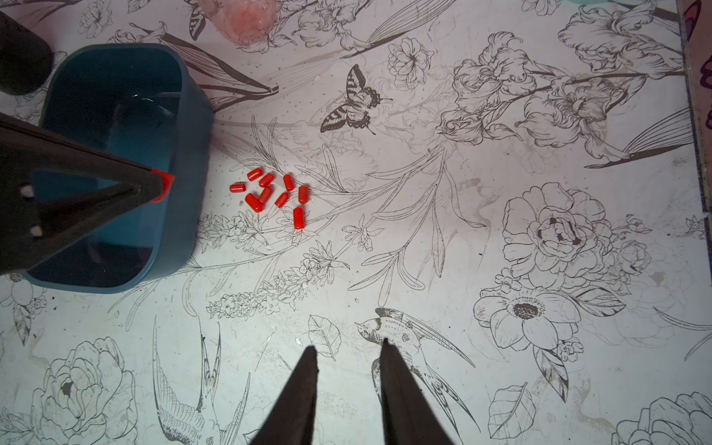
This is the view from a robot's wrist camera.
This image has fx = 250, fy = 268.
- offset to the dark teal storage box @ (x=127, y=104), gripper frame: left by 30 cm, then up by 6 cm, then forward by 30 cm
